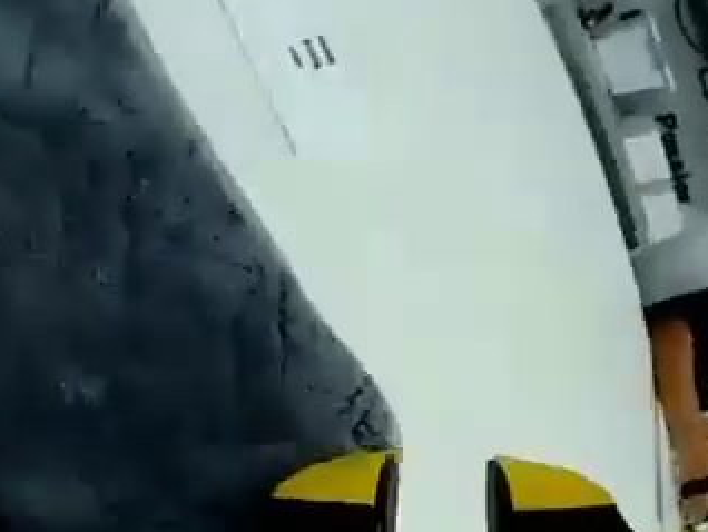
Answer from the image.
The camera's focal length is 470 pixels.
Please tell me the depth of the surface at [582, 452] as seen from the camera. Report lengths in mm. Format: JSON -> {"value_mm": 325}
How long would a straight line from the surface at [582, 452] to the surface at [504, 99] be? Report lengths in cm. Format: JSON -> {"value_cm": 29.2}
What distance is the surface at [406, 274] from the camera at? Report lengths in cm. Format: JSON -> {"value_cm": 18.8}
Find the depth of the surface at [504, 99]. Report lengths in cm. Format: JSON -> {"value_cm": 33.3}
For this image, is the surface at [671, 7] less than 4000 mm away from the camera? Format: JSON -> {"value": true}
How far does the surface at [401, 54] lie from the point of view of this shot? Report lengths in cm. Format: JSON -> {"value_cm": 22.2}
